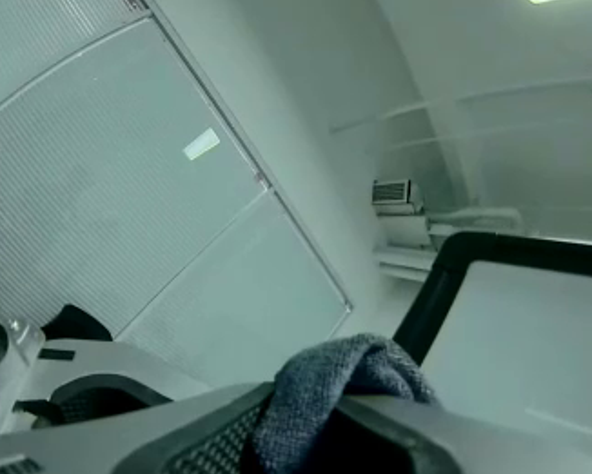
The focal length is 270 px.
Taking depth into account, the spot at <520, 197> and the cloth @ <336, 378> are two thousand three hundred fourteen millimetres apart.
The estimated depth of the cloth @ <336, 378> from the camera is eighty-two millimetres.
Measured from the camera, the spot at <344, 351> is ninety millimetres away.
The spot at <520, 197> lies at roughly one thousand six hundred ninety-one millimetres from the camera.
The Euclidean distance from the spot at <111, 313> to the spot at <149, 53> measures one thousand two hundred sixty-two millimetres.
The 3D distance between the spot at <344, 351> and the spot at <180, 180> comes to one thousand three hundred fifty-five millimetres.
